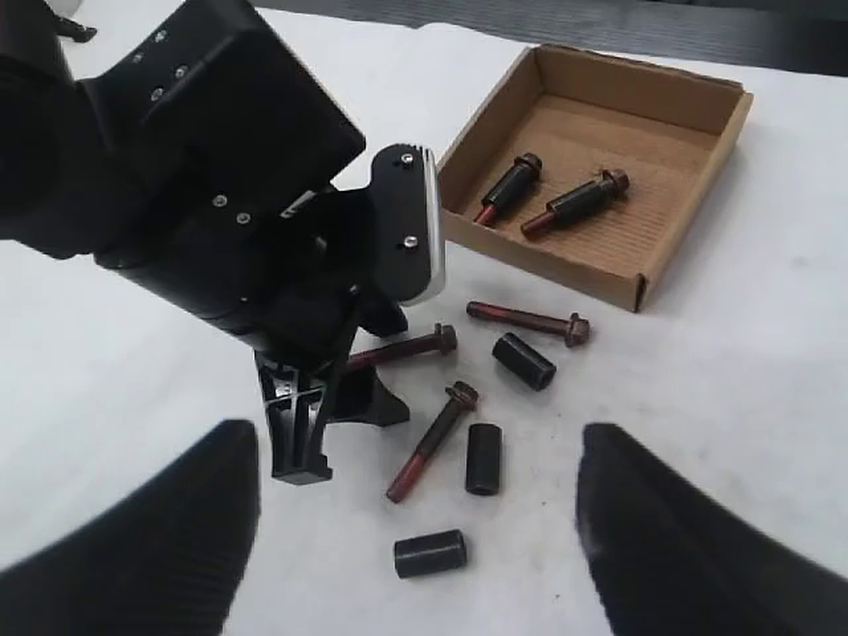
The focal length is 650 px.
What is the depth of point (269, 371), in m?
0.301
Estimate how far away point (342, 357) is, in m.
0.285
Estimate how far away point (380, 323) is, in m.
0.386
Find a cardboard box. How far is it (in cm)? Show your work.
Position in the image: (623, 147)
Endpoints: (475, 117), (701, 204)
Apparent size = √((701 - 475)² + (204 - 117)²) = 242 px
True size ≈ 15.6 cm
Distance from the camera = focal length × true size / apparent size = 650 × 15.6 / 242 = 41.9 cm
